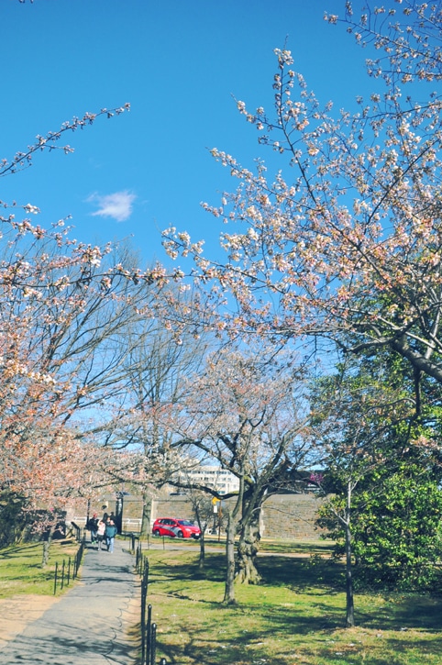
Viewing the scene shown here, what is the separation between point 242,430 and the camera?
20572mm

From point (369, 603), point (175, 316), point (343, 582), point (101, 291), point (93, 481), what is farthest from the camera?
point (93, 481)

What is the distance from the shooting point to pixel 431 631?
1430cm

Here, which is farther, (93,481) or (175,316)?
(93,481)

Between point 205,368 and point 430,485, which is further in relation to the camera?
point 205,368

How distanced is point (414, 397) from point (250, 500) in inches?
508

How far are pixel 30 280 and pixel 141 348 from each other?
17.8 m

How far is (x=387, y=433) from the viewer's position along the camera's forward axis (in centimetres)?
1082

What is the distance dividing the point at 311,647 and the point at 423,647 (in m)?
2.15

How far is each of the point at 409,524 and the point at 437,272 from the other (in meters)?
14.6

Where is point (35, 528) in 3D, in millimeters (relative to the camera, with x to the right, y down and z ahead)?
(-9793, 10354, 32797)

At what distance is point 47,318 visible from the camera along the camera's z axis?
15.4 metres

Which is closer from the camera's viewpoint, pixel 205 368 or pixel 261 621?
pixel 261 621

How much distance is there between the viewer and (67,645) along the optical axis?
12156mm

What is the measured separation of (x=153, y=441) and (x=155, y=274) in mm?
21140

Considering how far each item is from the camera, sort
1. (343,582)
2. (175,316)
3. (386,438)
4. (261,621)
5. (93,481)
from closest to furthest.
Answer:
(175,316), (386,438), (261,621), (343,582), (93,481)

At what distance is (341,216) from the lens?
869cm

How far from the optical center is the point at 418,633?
1403 cm

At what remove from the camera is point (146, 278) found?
21.1 ft

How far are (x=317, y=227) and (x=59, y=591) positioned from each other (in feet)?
53.7

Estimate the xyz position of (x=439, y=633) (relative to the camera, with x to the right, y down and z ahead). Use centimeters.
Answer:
(479, 660, 1400)

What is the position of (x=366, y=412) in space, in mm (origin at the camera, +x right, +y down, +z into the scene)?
(2198, 1215, 9744)

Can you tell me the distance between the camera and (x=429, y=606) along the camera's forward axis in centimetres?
1831
